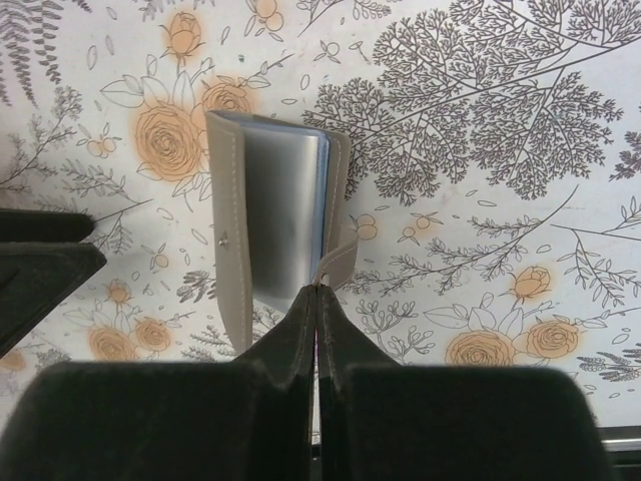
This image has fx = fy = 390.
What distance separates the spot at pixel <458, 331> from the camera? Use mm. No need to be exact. 232 millimetres
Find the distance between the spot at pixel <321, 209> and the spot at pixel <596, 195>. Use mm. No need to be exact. 136 millimetres
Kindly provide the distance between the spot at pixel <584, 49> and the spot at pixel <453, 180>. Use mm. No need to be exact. 75 millimetres
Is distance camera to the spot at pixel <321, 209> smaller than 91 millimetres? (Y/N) N
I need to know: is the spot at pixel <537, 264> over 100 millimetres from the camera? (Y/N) Y
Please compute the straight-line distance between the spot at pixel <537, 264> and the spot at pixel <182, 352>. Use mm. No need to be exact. 237 millimetres
